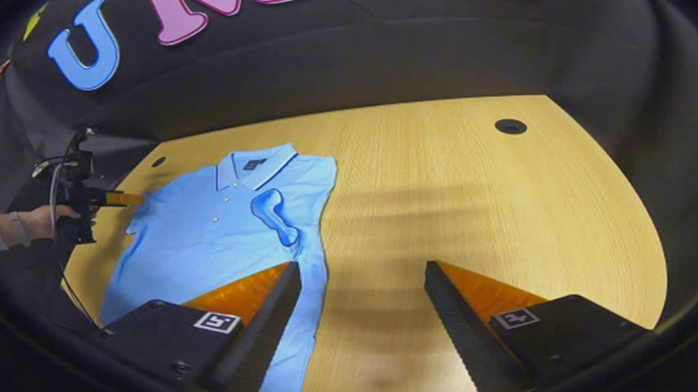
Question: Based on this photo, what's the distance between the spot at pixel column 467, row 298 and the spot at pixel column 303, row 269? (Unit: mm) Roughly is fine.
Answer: 217 millimetres.

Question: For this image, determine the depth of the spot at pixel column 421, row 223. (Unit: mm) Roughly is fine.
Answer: 295 millimetres.

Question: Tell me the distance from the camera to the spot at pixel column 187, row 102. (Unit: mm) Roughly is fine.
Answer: 490 millimetres.

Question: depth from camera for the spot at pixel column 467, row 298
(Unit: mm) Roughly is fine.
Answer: 96 millimetres.

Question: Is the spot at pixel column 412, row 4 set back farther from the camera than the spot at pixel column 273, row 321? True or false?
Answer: True.

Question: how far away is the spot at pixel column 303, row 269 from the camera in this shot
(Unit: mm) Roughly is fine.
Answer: 280 millimetres.

